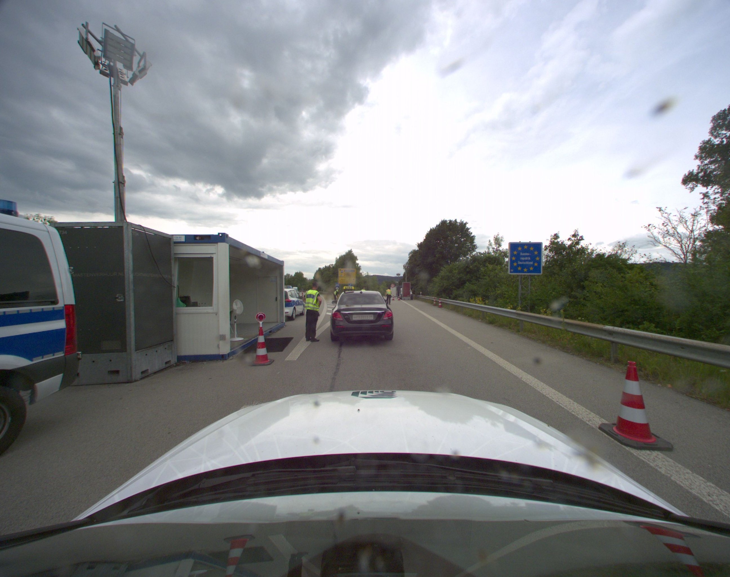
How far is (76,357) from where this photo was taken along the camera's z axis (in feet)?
10.3

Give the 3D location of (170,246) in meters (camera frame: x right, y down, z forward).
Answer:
(-4.20, -0.85, 5.75)

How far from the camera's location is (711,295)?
19.9 feet

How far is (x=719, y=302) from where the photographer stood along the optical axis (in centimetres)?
573

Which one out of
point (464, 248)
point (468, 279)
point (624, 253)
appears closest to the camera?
point (624, 253)

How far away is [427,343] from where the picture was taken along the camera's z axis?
7.51m

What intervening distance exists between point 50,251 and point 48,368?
1.26 m

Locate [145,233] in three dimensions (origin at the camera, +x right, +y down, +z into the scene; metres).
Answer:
(-4.16, -0.97, 5.06)

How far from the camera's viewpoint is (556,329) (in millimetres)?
7639

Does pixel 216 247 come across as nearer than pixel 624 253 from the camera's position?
Yes

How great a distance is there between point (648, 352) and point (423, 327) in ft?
20.3

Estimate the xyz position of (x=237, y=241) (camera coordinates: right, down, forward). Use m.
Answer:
(-3.29, -1.12, 6.79)

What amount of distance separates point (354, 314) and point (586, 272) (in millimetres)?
10861

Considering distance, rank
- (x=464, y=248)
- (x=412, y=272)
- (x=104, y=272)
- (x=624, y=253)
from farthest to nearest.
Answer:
(x=412, y=272) → (x=464, y=248) → (x=624, y=253) → (x=104, y=272)

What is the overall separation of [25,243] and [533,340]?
9.99 m

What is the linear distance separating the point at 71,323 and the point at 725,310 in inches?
437

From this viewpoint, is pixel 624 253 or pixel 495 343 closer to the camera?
pixel 495 343

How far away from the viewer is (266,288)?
12012mm

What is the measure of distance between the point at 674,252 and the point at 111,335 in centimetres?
1555

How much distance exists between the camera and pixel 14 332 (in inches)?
104

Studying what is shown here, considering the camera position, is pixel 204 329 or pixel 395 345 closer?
pixel 204 329

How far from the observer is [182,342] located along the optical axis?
19.7 ft

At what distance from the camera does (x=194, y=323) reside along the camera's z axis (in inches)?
238
